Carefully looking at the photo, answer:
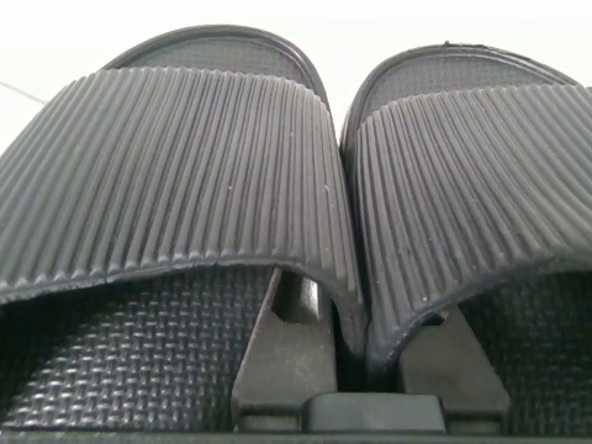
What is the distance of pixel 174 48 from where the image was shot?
0.147 meters

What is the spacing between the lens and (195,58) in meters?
0.145

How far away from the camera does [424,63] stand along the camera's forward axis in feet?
0.463

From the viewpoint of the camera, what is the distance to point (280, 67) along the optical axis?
0.474ft

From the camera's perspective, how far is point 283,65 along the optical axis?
0.476 feet

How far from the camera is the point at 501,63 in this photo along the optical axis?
140 millimetres
